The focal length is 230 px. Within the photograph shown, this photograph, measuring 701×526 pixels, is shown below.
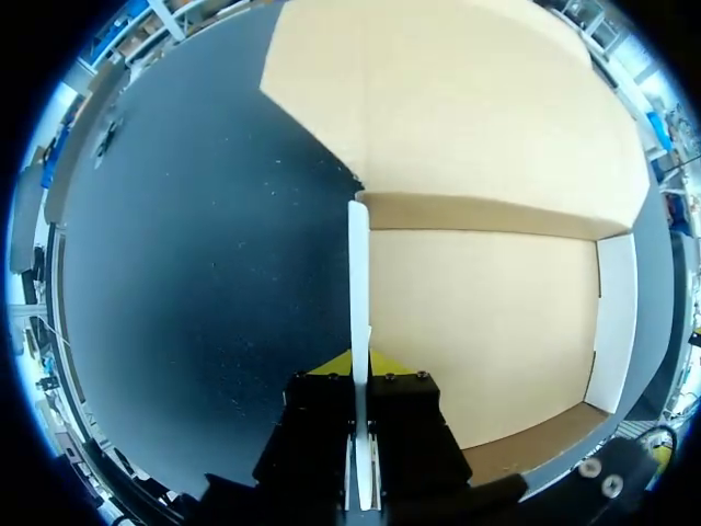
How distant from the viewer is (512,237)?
10.9 cm

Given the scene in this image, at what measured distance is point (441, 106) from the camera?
11.2 cm

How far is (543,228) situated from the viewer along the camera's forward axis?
10.8cm

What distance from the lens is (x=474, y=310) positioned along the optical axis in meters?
0.109

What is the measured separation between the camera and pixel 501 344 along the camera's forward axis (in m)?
0.108

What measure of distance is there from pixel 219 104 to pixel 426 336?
0.229m

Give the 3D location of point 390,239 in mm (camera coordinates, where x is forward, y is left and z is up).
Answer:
(112, -14, 16)

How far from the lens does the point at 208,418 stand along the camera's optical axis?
0.111 meters

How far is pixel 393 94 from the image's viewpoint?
0.114 metres

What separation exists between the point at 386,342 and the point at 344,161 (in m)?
0.099

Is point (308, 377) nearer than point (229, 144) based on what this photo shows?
Yes

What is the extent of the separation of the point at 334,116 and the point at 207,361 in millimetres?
172

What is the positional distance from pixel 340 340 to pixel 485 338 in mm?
78

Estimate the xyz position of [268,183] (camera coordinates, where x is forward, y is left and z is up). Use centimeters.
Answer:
(12.0, 5.4, 5.1)

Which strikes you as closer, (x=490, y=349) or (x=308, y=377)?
(x=308, y=377)

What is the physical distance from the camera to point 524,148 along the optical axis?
0.110 m

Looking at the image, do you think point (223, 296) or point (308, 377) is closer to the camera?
point (308, 377)

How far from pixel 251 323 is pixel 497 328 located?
5.35 inches

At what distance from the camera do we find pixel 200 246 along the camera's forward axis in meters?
0.118

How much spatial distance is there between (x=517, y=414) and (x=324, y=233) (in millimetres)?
170

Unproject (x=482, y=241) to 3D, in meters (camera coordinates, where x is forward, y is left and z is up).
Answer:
(0.110, -0.065, 0.016)
